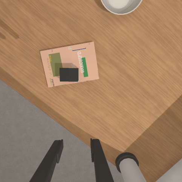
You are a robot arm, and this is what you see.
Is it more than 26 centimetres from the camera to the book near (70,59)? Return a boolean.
True

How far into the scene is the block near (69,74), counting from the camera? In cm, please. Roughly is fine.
Roughly 38 centimetres

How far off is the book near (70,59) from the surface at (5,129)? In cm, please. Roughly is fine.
Roughly 136 centimetres

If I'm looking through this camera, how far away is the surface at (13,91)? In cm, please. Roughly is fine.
Roughly 122 centimetres

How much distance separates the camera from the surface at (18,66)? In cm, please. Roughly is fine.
Roughly 41 centimetres

